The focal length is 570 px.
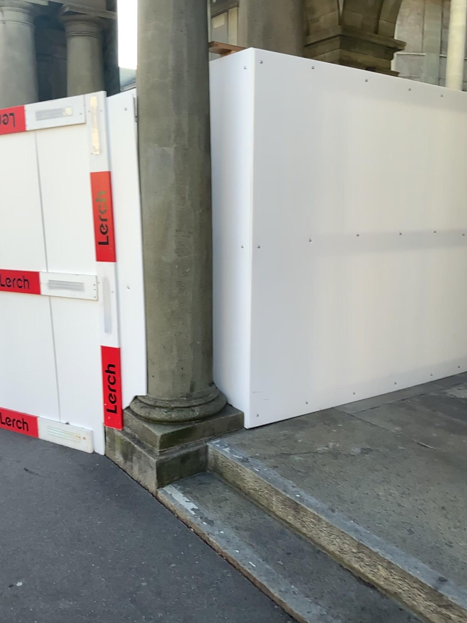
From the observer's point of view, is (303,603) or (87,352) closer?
(303,603)

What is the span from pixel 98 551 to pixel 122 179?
1.88m

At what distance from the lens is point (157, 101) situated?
2959 millimetres

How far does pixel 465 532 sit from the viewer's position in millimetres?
2310

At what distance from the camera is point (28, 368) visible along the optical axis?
12.9ft

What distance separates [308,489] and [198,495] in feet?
1.99

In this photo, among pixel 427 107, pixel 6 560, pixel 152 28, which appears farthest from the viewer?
pixel 427 107

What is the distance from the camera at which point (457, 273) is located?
4.34 meters

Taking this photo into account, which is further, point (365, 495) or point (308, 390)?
point (308, 390)

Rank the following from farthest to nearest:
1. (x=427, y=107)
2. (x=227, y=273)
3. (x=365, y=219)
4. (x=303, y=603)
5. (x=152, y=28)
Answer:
(x=427, y=107)
(x=365, y=219)
(x=227, y=273)
(x=152, y=28)
(x=303, y=603)

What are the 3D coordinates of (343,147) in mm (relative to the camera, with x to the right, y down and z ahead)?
(663, -987, 3424)

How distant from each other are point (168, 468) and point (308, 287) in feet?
4.29

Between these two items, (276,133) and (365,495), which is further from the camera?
(276,133)

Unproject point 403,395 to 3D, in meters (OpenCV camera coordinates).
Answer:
(1.18, 0.59, 4.00)

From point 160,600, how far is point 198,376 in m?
1.29

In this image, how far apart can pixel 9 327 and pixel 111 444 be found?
1.14 metres

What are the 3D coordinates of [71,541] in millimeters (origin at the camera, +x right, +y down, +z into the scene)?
(-744, 1054, 2655)

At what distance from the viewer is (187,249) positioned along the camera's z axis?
3.10 metres

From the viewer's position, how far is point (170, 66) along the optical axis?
2893 mm

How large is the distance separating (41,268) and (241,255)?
135 cm

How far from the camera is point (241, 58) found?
3.05m

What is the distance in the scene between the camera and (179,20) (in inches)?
112

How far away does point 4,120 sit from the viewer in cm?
362
